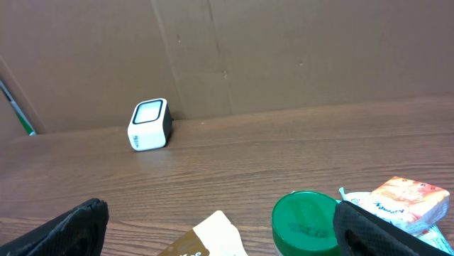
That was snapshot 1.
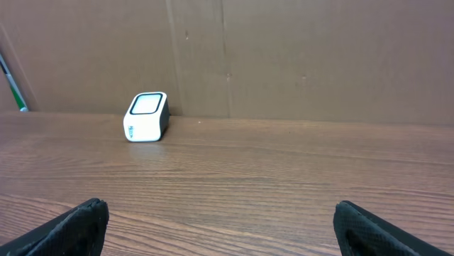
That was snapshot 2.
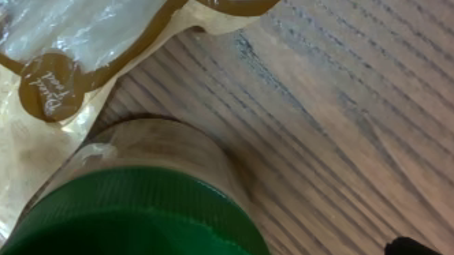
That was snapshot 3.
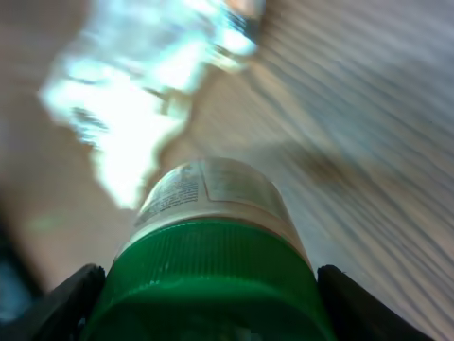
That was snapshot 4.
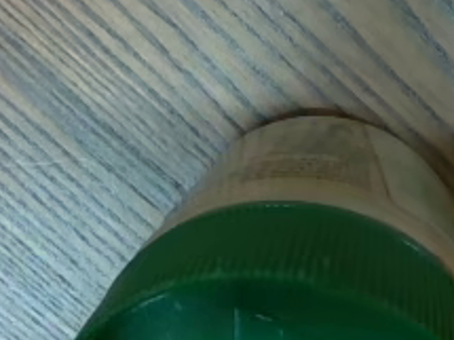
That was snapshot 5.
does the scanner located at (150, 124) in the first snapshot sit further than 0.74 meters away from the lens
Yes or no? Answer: No
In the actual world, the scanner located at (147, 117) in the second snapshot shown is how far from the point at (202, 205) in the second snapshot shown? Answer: The scanner located at (147, 117) in the second snapshot shown and the point at (202, 205) in the second snapshot shown sit about 0.277 meters from each other.
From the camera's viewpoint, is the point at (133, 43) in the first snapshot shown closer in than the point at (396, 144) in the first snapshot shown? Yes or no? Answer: No
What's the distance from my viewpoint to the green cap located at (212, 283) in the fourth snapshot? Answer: Relative to the camera, the green cap located at (212, 283) in the fourth snapshot sits at a depth of 0.068 meters.
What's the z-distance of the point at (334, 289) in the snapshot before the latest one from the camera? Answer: Looking through the camera, the point at (334, 289) in the snapshot before the latest one is about 0.082 meters away.
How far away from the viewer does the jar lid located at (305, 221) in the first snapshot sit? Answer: From the lens, the jar lid located at (305, 221) in the first snapshot is about 0.197 meters away.
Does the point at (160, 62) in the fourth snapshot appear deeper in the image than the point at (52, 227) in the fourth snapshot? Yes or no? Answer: No
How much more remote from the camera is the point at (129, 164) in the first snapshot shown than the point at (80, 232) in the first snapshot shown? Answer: From the camera, the point at (129, 164) in the first snapshot shown is more distant than the point at (80, 232) in the first snapshot shown by 0.444 meters.
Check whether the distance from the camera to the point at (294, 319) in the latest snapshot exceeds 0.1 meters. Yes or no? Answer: No
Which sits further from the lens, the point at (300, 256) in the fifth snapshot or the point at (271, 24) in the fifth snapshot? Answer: Seen from the camera, of the point at (271, 24) in the fifth snapshot and the point at (300, 256) in the fifth snapshot the further one is the point at (271, 24) in the fifth snapshot.
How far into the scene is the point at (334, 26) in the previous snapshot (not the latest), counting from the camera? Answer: The camera's distance to the point at (334, 26) in the previous snapshot (not the latest) comes out to 0.182 meters.
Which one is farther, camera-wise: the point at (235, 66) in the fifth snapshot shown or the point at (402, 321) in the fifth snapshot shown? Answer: In terms of distance to the camera, between the point at (235, 66) in the fifth snapshot shown and the point at (402, 321) in the fifth snapshot shown the larger belongs to the point at (235, 66) in the fifth snapshot shown.
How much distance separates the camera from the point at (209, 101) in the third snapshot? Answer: The camera sees the point at (209, 101) in the third snapshot at a depth of 0.163 meters.
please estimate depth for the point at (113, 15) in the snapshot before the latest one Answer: The camera is separated from the point at (113, 15) in the snapshot before the latest one by 0.234 meters.
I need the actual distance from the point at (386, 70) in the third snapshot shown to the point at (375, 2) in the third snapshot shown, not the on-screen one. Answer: distance from the point at (386, 70) in the third snapshot shown to the point at (375, 2) in the third snapshot shown is roughly 0.025 meters
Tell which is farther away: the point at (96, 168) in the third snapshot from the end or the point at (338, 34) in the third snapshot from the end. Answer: Comparing how far the point at (96, 168) in the third snapshot from the end and the point at (338, 34) in the third snapshot from the end are from the camera, the farther is the point at (338, 34) in the third snapshot from the end.
